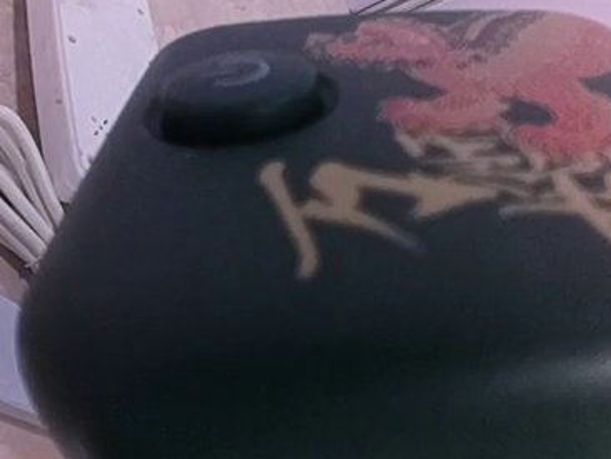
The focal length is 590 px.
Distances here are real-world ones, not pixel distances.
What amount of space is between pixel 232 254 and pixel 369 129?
0.052 feet

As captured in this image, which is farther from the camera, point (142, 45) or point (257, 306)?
point (142, 45)

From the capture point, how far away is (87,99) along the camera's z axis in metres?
0.277

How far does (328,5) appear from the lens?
2.457ft

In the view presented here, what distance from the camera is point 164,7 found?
1.453 feet

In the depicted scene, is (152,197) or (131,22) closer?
(152,197)

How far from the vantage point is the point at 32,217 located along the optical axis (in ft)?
0.850

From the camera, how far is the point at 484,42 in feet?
0.189

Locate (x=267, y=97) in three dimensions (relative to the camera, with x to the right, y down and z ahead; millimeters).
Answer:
(-3, -10, 46)

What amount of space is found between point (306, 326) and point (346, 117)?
0.020m

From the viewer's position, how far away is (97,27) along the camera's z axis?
303 millimetres

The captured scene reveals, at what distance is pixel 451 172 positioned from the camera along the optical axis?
42mm

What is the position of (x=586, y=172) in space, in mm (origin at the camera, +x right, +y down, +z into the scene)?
(21, -4, 41)

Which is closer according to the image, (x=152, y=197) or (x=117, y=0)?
(x=152, y=197)

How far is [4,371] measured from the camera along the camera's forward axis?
0.725 feet

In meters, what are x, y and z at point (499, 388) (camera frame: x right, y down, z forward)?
(0.011, 0.009, 0.033)

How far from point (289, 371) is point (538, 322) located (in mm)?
15

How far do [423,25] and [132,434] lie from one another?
0.049 m

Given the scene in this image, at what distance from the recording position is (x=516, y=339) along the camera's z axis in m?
0.033

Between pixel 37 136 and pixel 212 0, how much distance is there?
0.265 metres
